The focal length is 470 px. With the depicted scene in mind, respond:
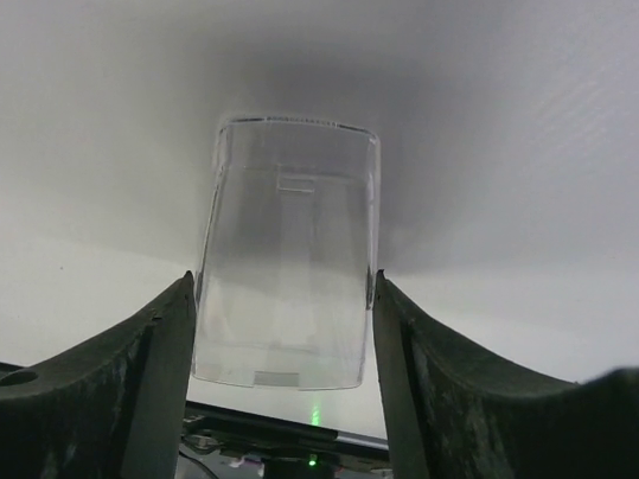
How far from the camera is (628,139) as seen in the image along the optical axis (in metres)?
0.101

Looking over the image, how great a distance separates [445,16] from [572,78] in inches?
1.15

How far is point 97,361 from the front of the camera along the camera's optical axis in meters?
0.082

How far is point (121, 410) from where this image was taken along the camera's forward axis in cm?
8.0

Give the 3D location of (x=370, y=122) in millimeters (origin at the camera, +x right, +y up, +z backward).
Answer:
(11, 26, -102)

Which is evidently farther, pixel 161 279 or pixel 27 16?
pixel 161 279

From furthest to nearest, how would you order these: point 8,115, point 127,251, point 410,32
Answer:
point 127,251 → point 8,115 → point 410,32

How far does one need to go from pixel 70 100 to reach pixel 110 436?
7.2 cm

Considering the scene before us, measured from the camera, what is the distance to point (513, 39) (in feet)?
0.274

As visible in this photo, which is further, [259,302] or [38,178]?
[259,302]

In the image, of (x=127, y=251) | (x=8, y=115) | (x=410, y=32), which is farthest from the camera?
(x=127, y=251)

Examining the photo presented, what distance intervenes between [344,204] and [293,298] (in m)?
0.050

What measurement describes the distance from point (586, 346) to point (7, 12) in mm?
222

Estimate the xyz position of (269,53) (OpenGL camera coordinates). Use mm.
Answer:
(-10, 36, -89)

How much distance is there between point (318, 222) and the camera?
13.0cm

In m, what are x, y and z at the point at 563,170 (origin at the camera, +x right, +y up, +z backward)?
(0.058, 0.016, -0.110)

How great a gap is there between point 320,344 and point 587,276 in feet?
0.308

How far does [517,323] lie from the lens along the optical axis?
0.598 ft

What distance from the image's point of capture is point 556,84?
0.091 metres

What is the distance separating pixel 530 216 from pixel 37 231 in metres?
0.151

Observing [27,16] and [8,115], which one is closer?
[27,16]

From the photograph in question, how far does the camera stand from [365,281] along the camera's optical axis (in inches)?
6.04

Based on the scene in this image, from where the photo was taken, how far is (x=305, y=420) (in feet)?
1.111
